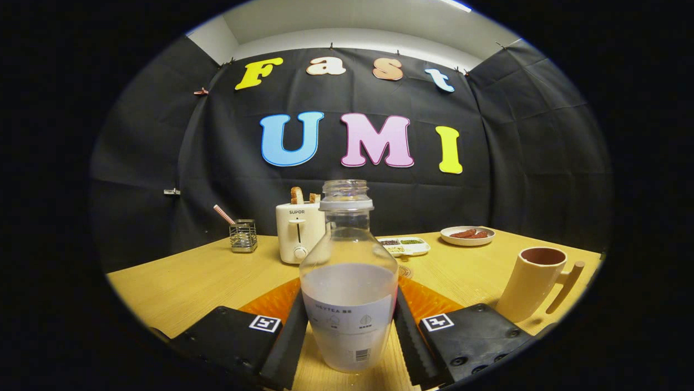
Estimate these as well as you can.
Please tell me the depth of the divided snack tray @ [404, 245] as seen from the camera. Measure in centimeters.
About 50.0 cm
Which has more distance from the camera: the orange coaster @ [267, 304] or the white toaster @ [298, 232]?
The white toaster
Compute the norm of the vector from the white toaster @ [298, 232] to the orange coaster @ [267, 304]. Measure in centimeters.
About 31.6 cm
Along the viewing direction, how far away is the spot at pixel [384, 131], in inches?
About 32.0 in
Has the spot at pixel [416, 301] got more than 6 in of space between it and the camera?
No
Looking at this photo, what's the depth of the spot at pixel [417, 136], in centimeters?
About 84.3 cm
